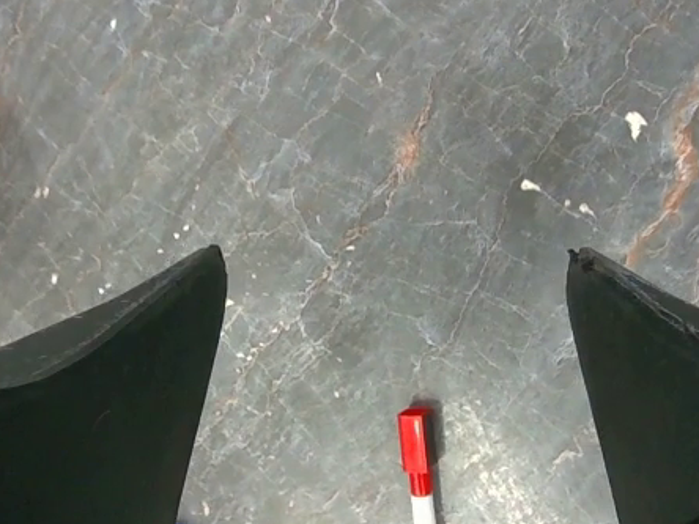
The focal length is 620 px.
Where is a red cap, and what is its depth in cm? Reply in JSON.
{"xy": [413, 419], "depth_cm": 25.2}
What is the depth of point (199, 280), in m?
0.128
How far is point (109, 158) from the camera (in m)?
0.345
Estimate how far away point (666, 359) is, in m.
0.094
